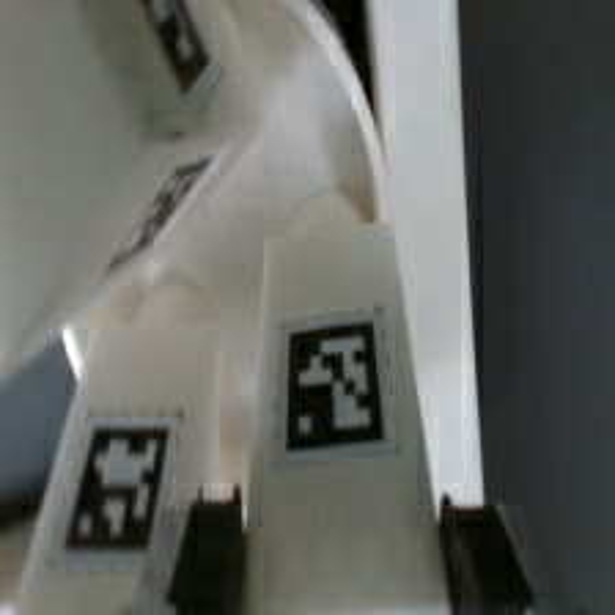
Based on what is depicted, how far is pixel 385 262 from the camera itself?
0.092m

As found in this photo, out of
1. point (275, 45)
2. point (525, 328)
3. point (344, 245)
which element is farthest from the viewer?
point (525, 328)

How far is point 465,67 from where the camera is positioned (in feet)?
0.468

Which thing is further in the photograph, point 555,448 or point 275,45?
point 555,448

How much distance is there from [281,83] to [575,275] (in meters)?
0.115

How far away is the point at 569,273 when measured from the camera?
0.161 meters

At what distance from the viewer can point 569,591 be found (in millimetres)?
201

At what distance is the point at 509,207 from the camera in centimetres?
15.5

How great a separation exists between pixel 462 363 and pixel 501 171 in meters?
0.043

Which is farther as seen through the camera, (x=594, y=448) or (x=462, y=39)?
(x=594, y=448)

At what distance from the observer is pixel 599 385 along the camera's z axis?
17.3cm

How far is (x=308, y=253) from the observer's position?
0.312ft

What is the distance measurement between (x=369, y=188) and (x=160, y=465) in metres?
0.077

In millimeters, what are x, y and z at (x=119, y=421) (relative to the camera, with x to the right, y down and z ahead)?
(-49, 17, 110)

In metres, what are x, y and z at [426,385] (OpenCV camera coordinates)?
(0.037, 0.015, 0.139)

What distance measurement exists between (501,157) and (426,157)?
1.79 inches

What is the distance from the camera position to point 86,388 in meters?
0.115

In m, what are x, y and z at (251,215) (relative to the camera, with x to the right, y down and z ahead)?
(-0.021, -0.017, 0.146)

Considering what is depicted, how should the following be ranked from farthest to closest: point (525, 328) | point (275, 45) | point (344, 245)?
1. point (525, 328)
2. point (275, 45)
3. point (344, 245)

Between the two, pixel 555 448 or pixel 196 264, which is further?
pixel 555 448

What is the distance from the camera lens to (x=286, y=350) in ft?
0.280

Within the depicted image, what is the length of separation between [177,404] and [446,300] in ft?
0.260

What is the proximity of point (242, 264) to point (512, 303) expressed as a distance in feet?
0.330
